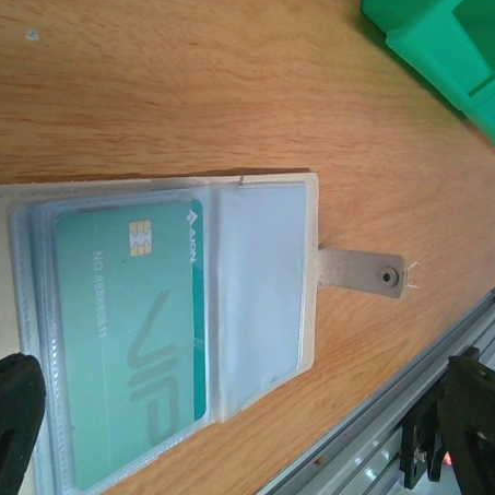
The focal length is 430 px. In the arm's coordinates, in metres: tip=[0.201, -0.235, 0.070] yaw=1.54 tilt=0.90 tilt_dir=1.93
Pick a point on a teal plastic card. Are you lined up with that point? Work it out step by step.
Teal plastic card: pixel (130, 270)
Where the gripper would land, going straight down: (105, 320)
Offset right in the image ≈ 0.009 m
Offset up in the image ≈ 0.014 m
Image right, in the arm's axes = (cos(yaw), sin(yaw)) = (cos(1.54), sin(1.54)) = (0.031, 1.000)
Image up, in the arm's axes = (-sin(yaw), cos(yaw)) = (-1.000, 0.031)
Move = offset right × image right + offset up × image up = 0.009 × (0.031, 1.000) + 0.014 × (-1.000, 0.031) = (-0.014, 0.009) m
Goal = tip + move = (0.201, -0.235) + (-0.014, 0.009) = (0.187, -0.226) m
Length of the move = √((-0.014)² + 0.009²) = 0.017 m
Lined up (within 0.02 m)? 0.017 < 0.02, so yes
